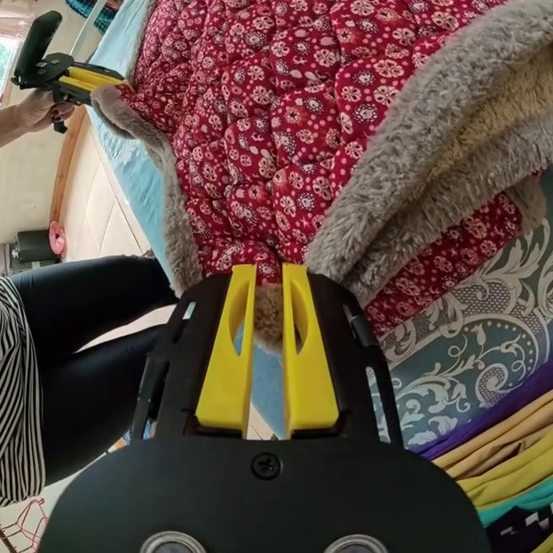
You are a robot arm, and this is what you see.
Looking at pixel (56,217) and pixel (262,70), the one further back is pixel (56,217).
The segment joining pixel (277,185) and pixel (161,152) has a length of 6 inches.
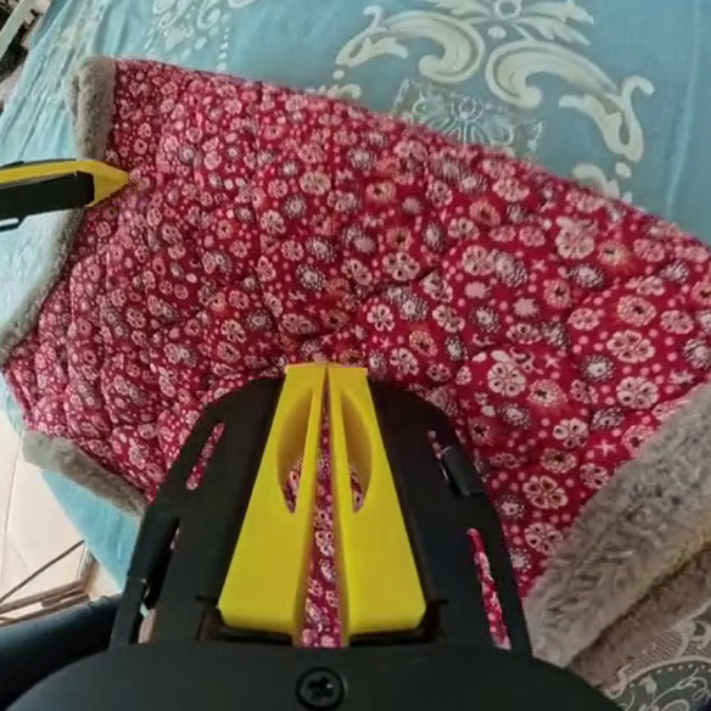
Looking at pixel (352,321) and pixel (499,456), the one further back is pixel (352,321).
The segment joining pixel (499,456) and pixel (226,164) has a length of 8 inches.
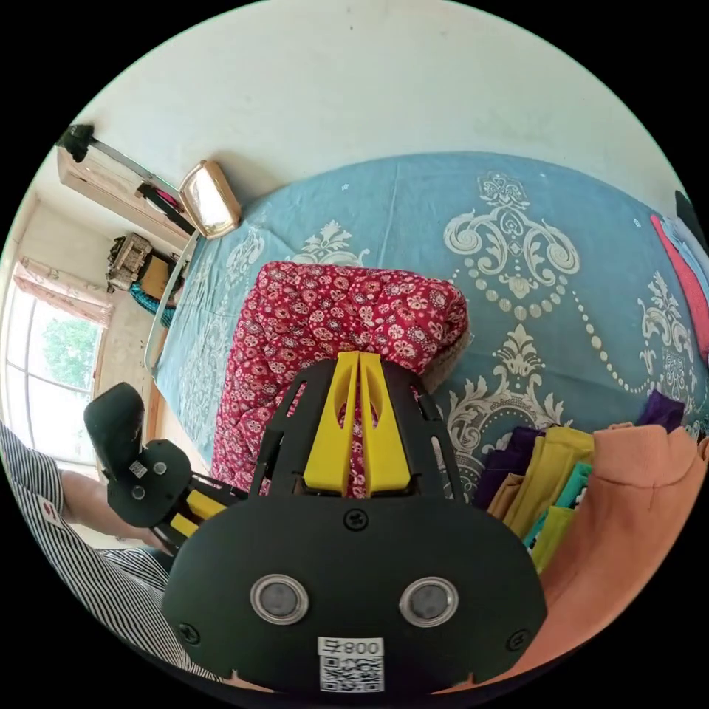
Looking at pixel (422,221) and pixel (465,433), the one further back is pixel (422,221).
The segment joining pixel (207,220) and pixel (284,185) has a length of 18 inches.
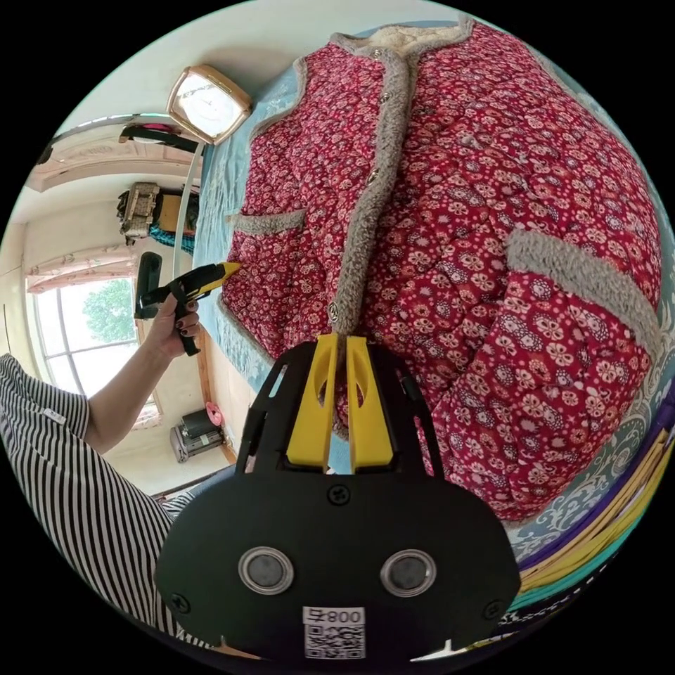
Looking at pixel (494,368) and pixel (376,453), the one further back is pixel (494,368).
The segment joining pixel (238,201) and pixel (458,225) has a length of 14 inches.
